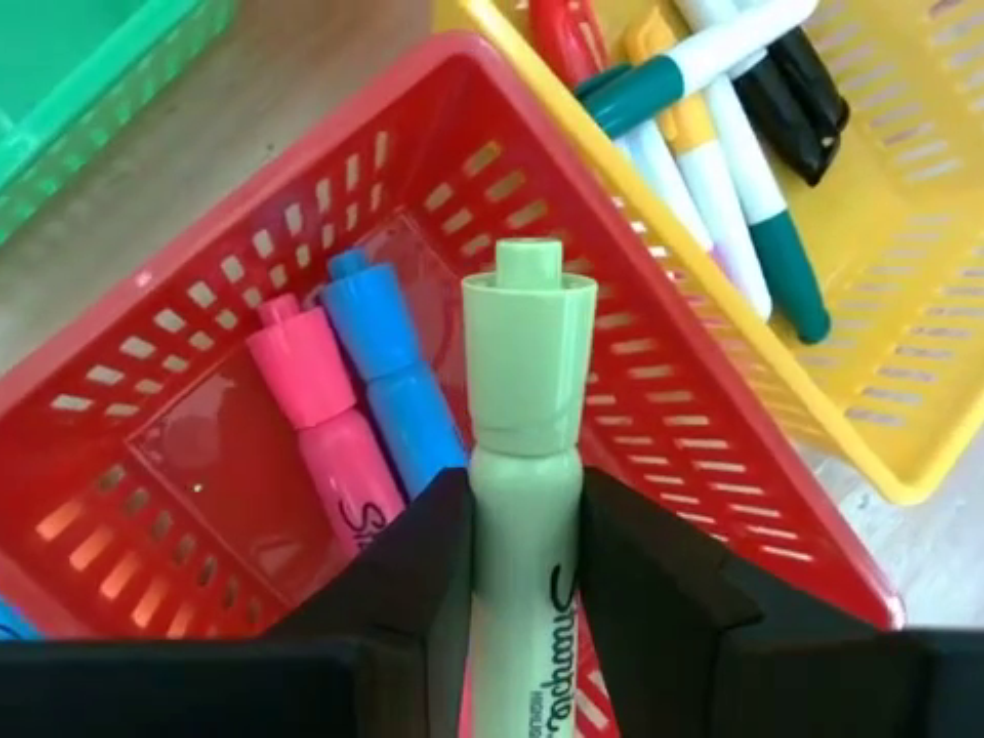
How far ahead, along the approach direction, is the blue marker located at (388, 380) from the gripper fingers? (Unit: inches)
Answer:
1.7 in
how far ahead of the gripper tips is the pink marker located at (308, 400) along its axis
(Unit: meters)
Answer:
0.039 m
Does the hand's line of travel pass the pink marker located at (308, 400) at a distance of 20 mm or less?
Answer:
no
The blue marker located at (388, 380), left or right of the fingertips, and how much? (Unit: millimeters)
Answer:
25 mm to the left
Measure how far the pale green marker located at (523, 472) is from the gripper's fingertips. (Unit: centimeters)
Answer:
2.6 cm
